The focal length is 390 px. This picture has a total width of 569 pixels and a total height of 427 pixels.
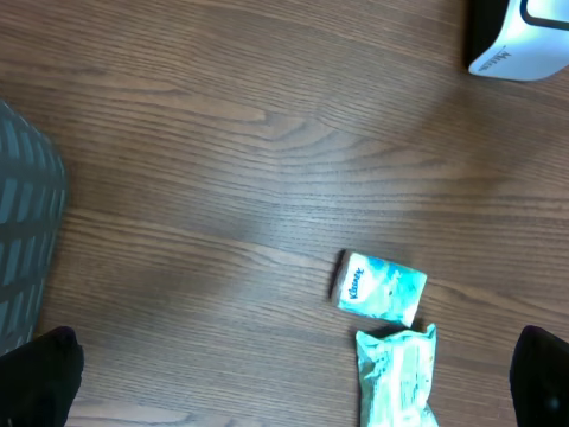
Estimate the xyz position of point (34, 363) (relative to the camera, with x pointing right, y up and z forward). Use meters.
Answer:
(-0.049, -0.030, 0.074)

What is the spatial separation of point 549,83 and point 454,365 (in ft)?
1.02

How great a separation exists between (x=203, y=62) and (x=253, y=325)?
0.25m

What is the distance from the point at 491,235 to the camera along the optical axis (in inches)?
15.71

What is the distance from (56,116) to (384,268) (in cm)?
31.6

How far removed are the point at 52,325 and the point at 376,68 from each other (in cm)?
37.9

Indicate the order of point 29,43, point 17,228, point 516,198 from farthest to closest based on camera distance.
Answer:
point 516,198 → point 29,43 → point 17,228

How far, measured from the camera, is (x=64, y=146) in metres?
0.33

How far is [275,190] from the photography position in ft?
1.18

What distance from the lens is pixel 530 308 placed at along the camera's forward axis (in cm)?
40.7

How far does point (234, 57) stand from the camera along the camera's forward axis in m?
0.35

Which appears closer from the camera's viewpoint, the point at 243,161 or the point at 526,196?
the point at 243,161

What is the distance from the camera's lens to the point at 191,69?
1.136 feet

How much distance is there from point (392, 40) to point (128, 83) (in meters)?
0.25

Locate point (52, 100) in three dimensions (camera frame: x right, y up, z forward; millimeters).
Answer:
(-201, 98, 325)

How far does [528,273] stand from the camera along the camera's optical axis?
40.7 centimetres

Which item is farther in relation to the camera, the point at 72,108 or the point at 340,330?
the point at 340,330

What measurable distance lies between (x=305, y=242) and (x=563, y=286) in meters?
0.28

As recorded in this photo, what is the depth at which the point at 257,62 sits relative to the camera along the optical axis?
357 millimetres

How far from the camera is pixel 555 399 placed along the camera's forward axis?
79mm

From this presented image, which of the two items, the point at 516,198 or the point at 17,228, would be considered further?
the point at 516,198

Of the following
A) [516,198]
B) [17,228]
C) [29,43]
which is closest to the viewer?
[17,228]

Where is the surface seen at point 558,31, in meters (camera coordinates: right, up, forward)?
(0.236, 0.157, 0.337)
